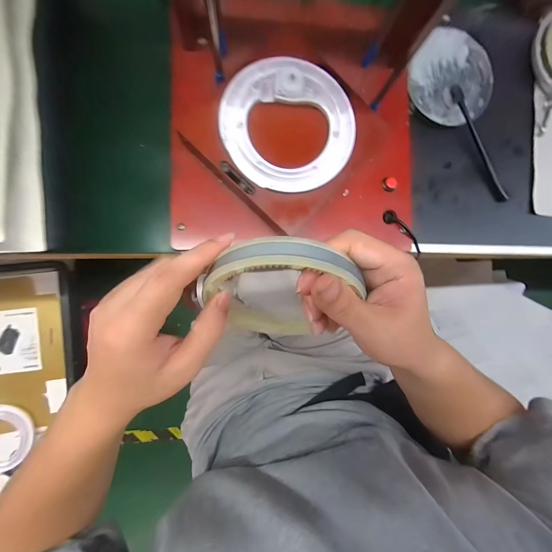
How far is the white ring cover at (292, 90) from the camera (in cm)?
25.0
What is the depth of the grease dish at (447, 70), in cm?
34.6
